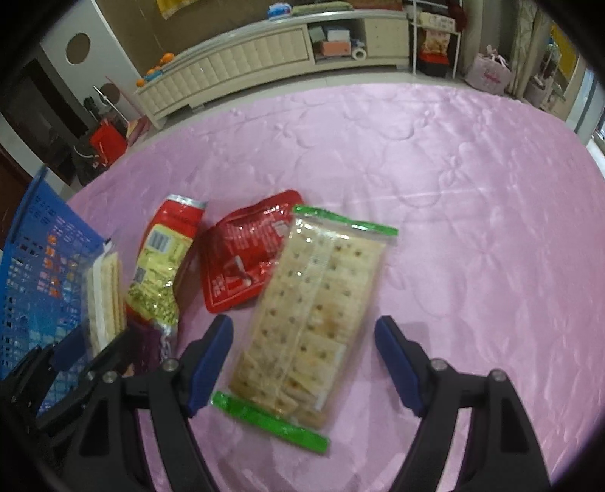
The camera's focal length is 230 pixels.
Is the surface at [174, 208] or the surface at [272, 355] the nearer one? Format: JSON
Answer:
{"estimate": "surface at [272, 355]"}
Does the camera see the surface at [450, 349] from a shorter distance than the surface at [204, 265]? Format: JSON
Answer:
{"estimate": true}
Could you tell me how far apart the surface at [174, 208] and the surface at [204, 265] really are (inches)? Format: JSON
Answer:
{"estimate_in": 2.1}
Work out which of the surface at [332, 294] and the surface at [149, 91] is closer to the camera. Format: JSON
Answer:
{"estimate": "surface at [332, 294]"}
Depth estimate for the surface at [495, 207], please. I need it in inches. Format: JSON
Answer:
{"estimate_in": 4.8}
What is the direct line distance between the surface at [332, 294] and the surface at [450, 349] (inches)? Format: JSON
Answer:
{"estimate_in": 2.9}
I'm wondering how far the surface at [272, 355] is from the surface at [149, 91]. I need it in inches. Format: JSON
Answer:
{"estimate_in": 64.1}
